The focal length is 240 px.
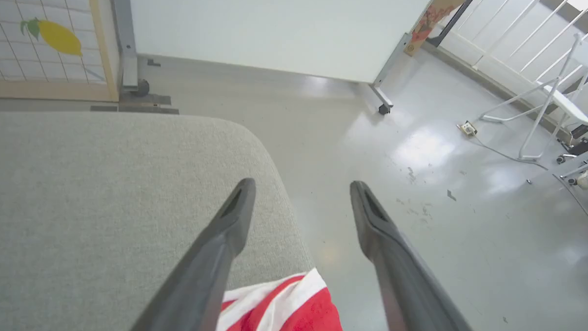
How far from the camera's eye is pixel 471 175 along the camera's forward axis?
47.23 inches

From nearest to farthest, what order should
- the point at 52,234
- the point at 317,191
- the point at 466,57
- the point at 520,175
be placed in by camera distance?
the point at 52,234, the point at 317,191, the point at 520,175, the point at 466,57

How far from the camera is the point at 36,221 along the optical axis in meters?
0.210

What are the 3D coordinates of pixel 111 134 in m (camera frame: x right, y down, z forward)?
(-0.233, -0.040, 0.304)

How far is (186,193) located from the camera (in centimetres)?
28.7

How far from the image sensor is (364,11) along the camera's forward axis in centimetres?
97.7

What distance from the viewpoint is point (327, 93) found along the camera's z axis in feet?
4.143

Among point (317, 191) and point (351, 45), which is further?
point (351, 45)

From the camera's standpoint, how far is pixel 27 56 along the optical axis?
57.5 cm

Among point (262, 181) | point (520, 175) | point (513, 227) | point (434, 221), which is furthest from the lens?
point (520, 175)

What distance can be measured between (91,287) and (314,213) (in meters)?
0.592

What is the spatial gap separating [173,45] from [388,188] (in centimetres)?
95.6

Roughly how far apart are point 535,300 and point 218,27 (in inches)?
58.41

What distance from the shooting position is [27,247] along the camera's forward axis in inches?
7.70

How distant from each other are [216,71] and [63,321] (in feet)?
3.402

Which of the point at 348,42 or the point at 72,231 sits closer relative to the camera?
the point at 72,231

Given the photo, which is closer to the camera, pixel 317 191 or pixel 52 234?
pixel 52 234

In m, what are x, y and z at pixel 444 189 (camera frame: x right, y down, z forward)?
(0.662, 0.104, 1.053)

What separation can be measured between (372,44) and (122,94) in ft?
3.447

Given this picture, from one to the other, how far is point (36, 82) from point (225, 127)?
661 millimetres

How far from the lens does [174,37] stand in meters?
0.825

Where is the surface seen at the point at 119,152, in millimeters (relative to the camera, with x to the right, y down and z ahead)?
(-212, -16, 289)

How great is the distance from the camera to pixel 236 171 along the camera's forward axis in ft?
1.125
